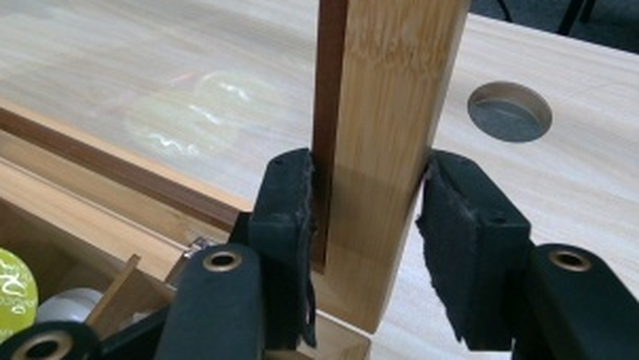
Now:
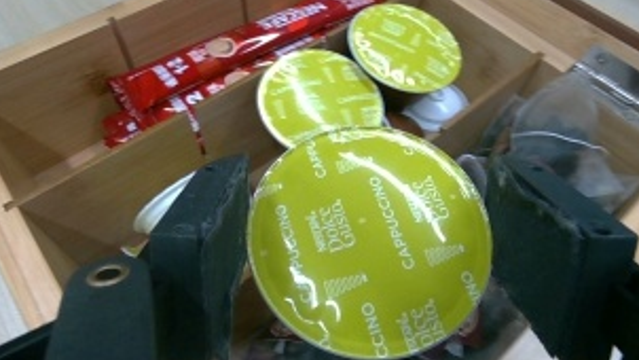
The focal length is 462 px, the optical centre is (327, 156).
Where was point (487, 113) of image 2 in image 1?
out of view
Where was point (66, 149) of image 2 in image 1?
out of view
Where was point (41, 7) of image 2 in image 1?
out of view
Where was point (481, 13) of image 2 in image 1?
[58, 217]
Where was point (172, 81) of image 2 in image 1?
out of view
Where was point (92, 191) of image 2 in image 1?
out of view
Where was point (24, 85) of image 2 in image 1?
out of view
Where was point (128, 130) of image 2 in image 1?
out of view
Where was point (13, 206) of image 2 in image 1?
out of view
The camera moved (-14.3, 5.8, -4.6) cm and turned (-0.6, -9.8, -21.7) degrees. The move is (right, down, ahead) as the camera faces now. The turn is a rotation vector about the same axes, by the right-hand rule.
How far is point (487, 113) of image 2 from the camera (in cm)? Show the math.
Match in image 1: out of view, so can't triangulate
Depth by eye ≈ 20.1 cm
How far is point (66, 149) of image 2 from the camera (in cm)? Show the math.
Match in image 1: out of view, so can't triangulate
Depth by eye ≈ 23.9 cm
